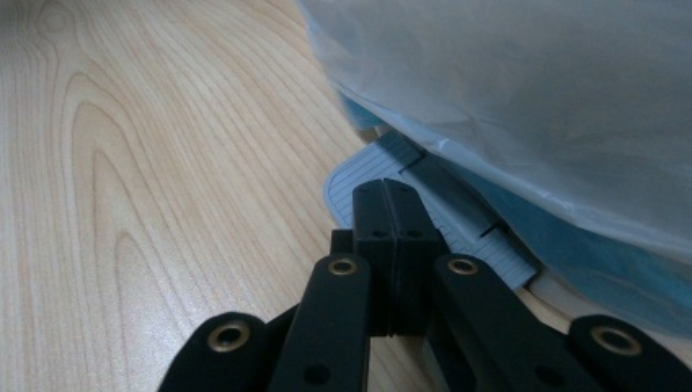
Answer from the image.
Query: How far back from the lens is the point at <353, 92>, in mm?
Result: 95 millimeters from the camera.
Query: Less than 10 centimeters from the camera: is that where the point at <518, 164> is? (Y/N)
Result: Y.
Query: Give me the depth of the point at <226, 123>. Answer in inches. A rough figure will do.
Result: Maybe 6 inches.
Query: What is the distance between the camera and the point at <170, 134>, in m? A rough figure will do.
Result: About 0.16 meters from the camera.
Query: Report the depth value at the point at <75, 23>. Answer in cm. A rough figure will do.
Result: The depth is 22 centimeters.
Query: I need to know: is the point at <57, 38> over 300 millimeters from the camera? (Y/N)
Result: N.
